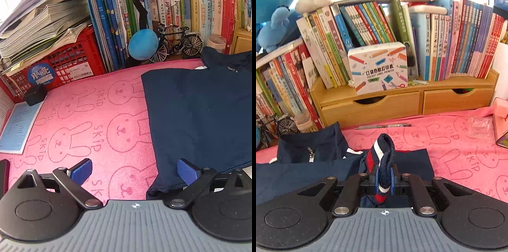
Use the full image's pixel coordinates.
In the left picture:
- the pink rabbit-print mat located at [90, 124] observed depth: 273 millimetres
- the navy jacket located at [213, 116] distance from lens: 182 millimetres
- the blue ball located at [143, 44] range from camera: 273 millimetres
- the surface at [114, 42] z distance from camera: 306 millimetres
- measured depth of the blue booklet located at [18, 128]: 328 millimetres
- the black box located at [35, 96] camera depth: 347 millimetres
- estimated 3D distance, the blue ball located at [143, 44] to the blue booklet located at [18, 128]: 388 millimetres
